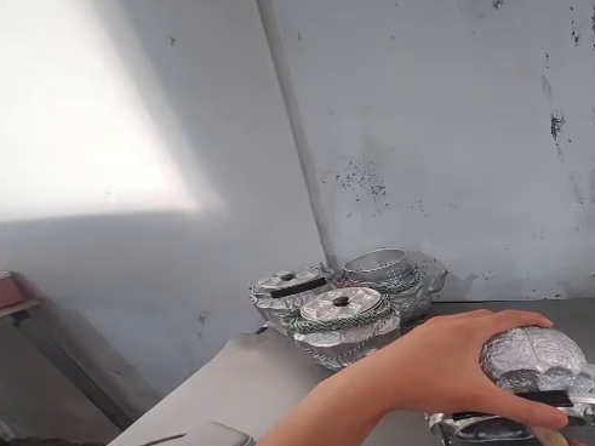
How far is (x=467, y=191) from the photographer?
0.56m

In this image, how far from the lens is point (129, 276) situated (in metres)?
1.02

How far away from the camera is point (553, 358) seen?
218 millimetres

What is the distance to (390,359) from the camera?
0.731 feet

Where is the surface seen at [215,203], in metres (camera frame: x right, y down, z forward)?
(-0.135, -0.039, 0.770)

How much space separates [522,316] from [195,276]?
0.78 metres

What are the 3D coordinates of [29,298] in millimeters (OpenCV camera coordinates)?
(-677, 280, 1205)

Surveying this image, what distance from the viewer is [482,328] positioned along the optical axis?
0.23 meters

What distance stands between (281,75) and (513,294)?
0.56m

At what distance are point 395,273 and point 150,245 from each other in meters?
0.57

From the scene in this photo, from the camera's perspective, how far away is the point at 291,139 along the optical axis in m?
0.63

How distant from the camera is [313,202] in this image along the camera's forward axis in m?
0.69

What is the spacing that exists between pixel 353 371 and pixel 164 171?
25.81 inches

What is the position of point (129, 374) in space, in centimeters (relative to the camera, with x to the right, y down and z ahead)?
(-53.8, 65.1, 132.2)

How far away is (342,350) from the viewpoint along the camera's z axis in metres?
0.41

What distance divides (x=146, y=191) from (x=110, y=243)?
0.23m

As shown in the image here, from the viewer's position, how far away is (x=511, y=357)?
22.4 cm
